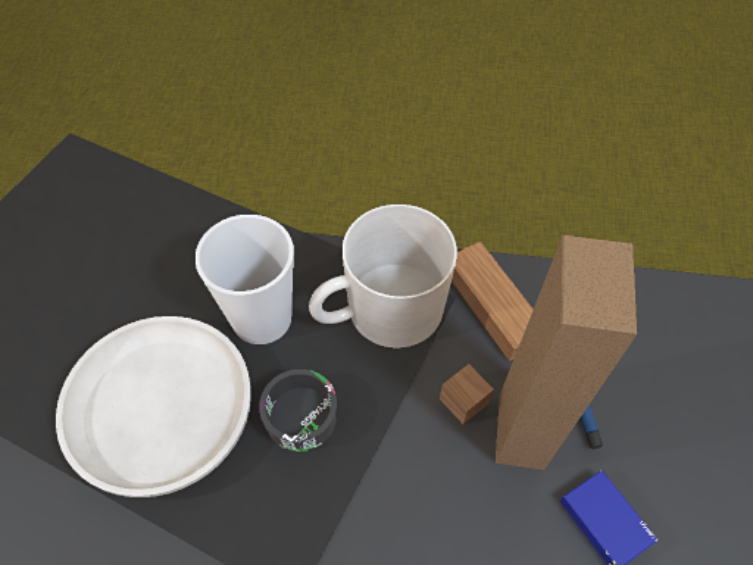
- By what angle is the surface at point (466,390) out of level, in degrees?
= 0
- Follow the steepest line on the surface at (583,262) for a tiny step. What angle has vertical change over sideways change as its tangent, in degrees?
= 0
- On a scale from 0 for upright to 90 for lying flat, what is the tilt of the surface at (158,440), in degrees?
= 90
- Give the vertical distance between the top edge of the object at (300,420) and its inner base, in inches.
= 0.9
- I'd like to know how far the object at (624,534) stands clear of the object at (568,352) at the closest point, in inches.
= 1.0
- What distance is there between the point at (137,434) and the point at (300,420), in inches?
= 5.0
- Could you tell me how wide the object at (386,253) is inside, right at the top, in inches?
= 3.3
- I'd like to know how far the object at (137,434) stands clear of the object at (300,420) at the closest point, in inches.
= 0.3
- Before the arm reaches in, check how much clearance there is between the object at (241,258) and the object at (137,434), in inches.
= 0.4
